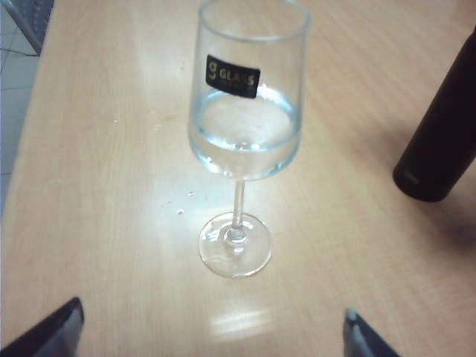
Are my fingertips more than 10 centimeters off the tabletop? yes
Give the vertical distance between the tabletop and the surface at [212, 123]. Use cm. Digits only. 16.9
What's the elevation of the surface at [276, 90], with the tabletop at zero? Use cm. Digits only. 19.4
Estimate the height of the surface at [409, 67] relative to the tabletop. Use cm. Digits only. 0.0
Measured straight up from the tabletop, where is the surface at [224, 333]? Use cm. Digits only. 0.0
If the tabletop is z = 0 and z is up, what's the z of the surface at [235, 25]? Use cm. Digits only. 20.7
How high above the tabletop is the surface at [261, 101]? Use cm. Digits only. 18.9
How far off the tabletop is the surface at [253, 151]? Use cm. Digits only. 15.5
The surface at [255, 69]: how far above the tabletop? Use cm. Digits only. 20.7
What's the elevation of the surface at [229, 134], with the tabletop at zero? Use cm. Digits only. 16.4
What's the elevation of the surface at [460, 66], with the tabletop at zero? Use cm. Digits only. 14.8
